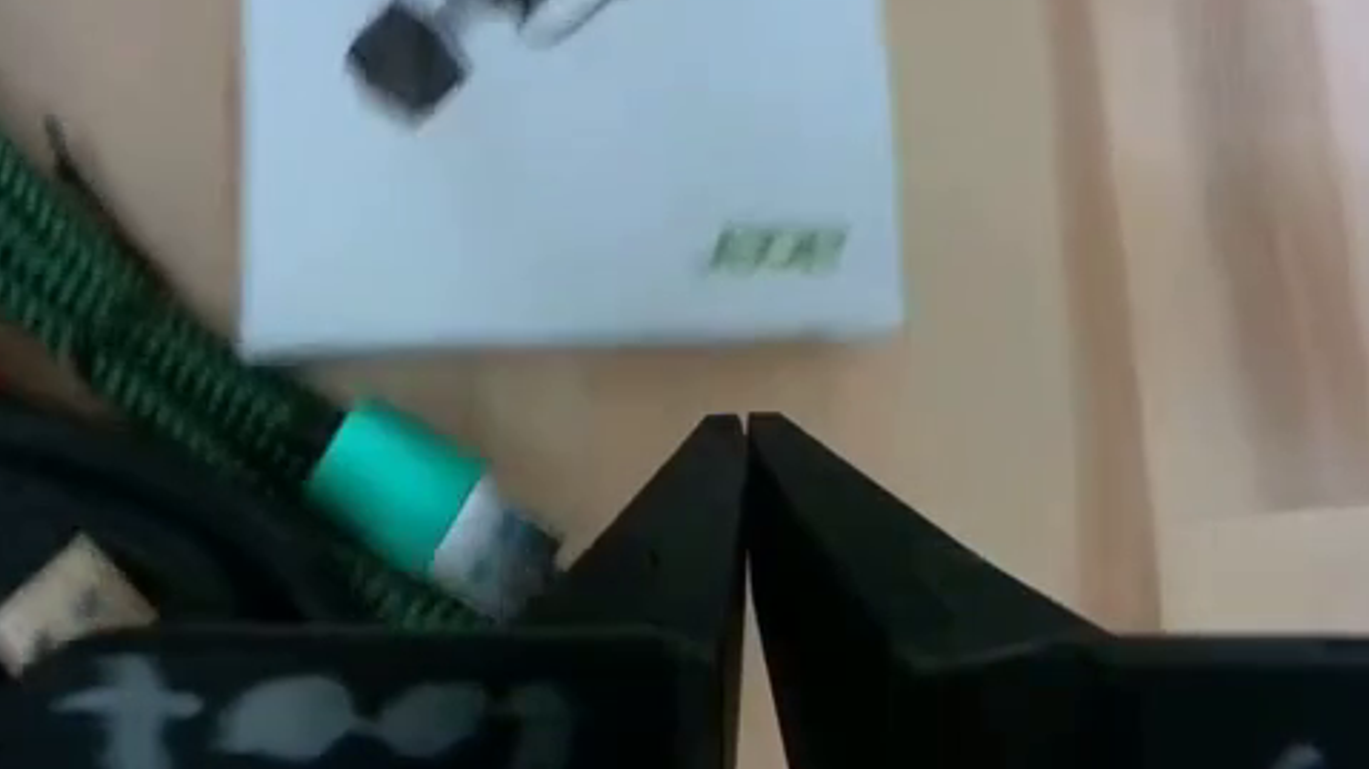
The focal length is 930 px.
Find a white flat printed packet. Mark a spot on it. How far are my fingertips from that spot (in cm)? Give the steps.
Where the fingertips would meet: pixel (755, 456), depth ≈ 11.0 cm
White flat printed packet: pixel (564, 58), depth ≈ 13.0 cm
Ahead = object depth - fingertip depth = 13.0 - 11.0 = 2.0 cm
Right of the fingertips ≈ -2.5 cm
Down from the fingertips ≈ -5.2 cm
Distance = sqrt(ahead^2 + right^2 + down^2) = sqrt(2.0^2 + (-2.5)^2 + (-5.2)^2) = 6.1 cm
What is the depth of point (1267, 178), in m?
0.153
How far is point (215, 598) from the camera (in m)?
0.105
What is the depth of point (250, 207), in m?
0.120
